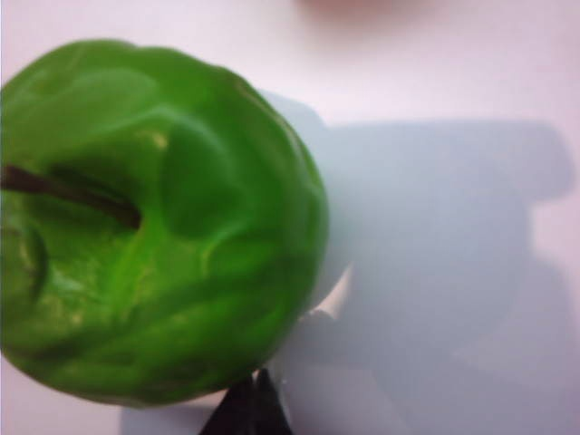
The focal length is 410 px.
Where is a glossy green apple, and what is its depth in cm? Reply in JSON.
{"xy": [154, 227], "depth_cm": 6.6}
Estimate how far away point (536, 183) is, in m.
0.125
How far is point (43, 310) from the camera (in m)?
0.066
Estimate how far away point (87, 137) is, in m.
0.065
